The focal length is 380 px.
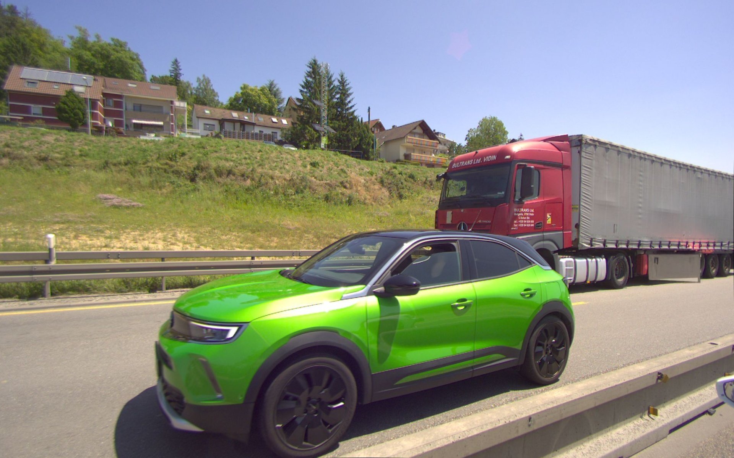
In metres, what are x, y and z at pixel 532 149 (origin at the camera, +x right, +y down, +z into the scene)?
(3.92, -1.90, 9.05)

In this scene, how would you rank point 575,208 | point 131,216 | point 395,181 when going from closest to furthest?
point 575,208 → point 131,216 → point 395,181

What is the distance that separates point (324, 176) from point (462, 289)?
32210 mm

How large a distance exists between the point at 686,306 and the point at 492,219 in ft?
13.9

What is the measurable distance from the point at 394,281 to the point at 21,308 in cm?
702

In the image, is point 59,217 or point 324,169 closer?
point 59,217

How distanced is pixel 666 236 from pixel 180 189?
28150 mm

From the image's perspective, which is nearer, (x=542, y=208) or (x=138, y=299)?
(x=138, y=299)

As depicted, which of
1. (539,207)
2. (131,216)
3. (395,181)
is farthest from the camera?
(395,181)

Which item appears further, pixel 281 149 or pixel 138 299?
pixel 281 149

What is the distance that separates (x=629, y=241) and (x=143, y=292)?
510 inches

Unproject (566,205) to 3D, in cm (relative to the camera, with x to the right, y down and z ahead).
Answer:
(498, -64, 954)

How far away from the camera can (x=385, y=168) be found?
1757 inches

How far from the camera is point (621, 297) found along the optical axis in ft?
29.3

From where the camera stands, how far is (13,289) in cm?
725

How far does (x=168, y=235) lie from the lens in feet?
53.8

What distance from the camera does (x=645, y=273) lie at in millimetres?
14490

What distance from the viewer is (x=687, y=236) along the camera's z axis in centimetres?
1328

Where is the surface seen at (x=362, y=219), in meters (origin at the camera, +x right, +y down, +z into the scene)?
(-0.54, -0.84, 27.22)

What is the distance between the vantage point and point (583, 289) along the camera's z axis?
408cm

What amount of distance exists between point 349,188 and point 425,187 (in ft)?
47.3

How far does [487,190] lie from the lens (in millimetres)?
9641

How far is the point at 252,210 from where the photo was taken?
25.2 metres
